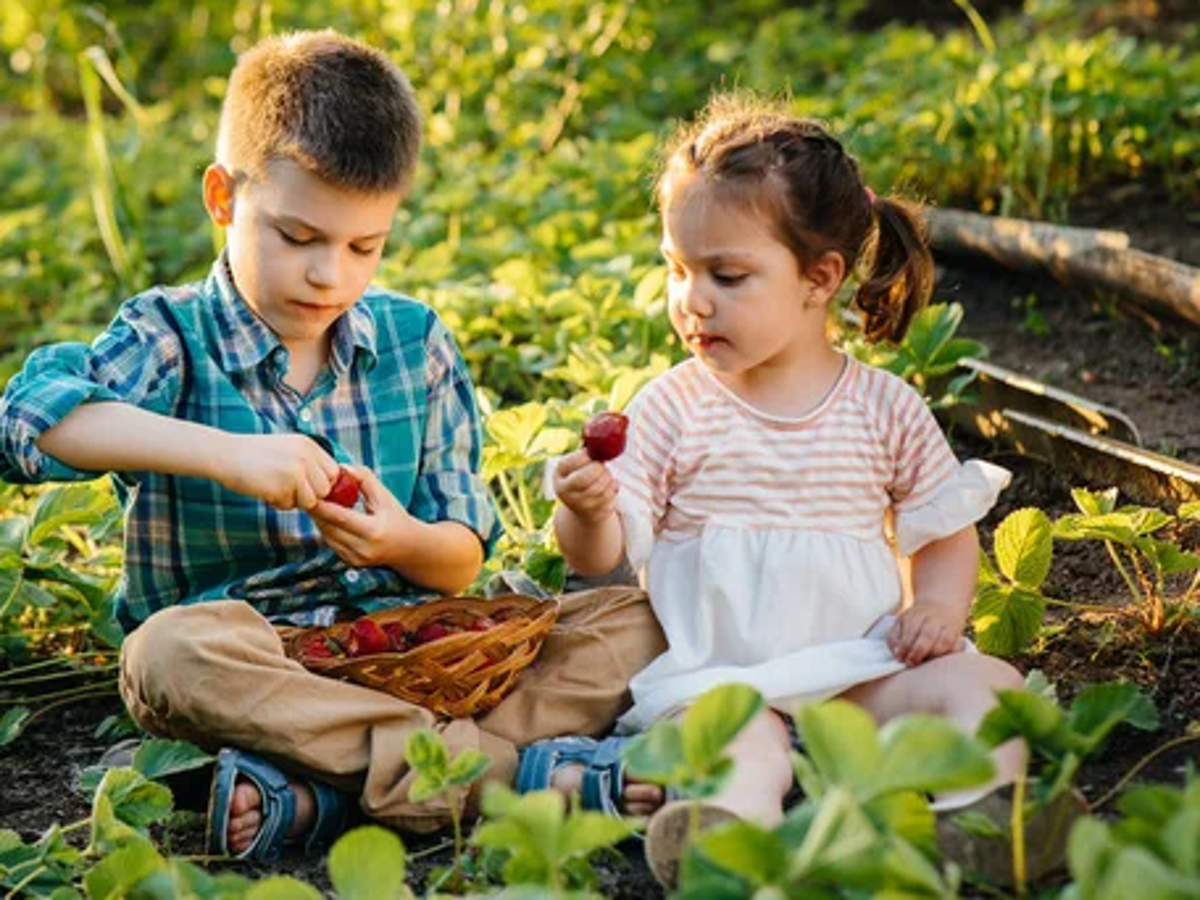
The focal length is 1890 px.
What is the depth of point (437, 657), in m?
2.217
